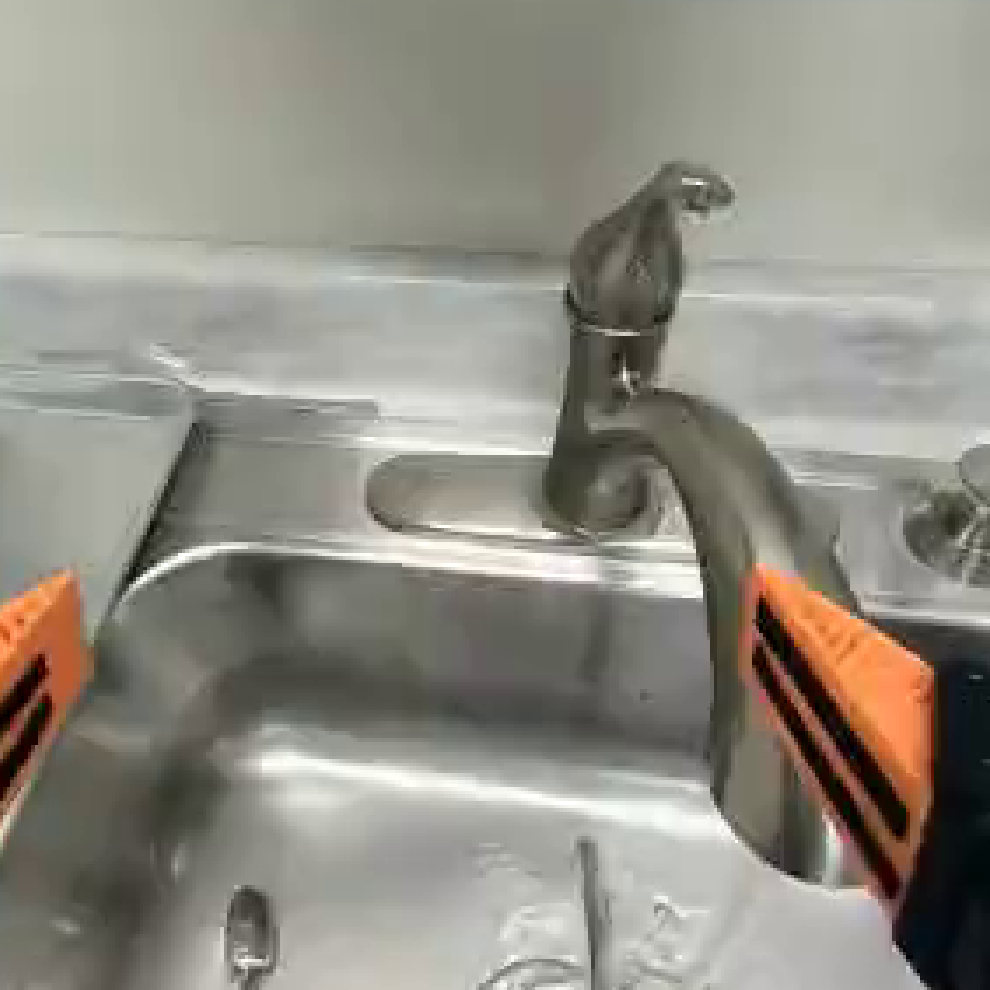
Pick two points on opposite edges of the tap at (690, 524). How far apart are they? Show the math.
True size ≈ 23.3 cm
Edges: (599, 221), (795, 871)
Size in the image = √((795 − 599)² + (871 − 221)²) = 679 px
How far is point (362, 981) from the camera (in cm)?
51.6
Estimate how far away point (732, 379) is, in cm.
49.6
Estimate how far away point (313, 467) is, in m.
0.52
